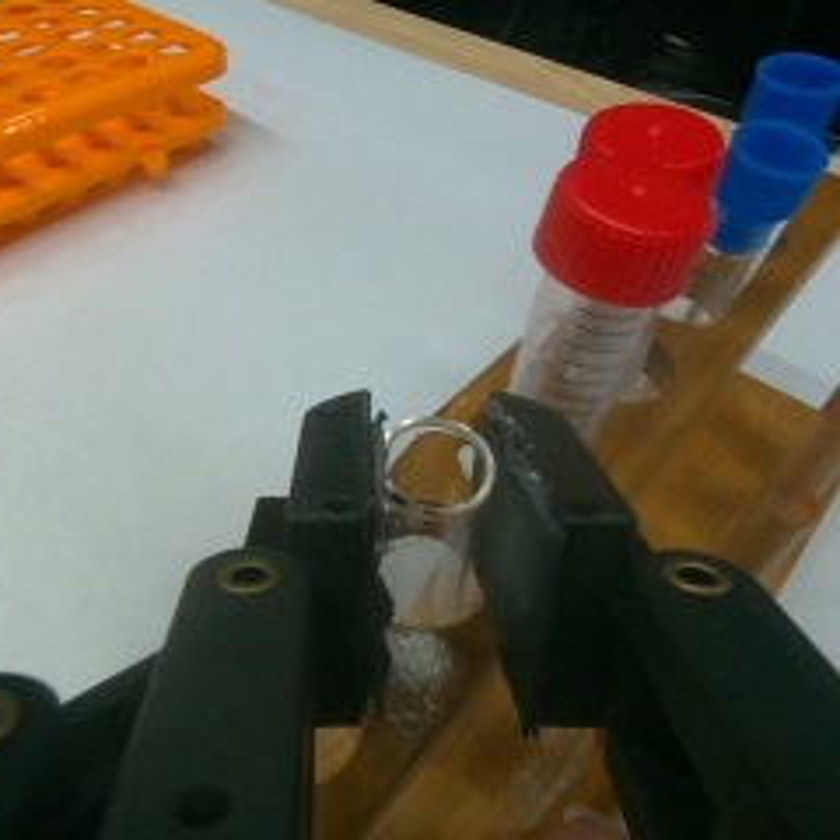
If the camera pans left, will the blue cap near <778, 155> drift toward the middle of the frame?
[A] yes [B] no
[B] no
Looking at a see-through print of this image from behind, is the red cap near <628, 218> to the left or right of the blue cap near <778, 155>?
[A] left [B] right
[B] right
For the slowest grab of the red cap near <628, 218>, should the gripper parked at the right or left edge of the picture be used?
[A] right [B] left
[B] left
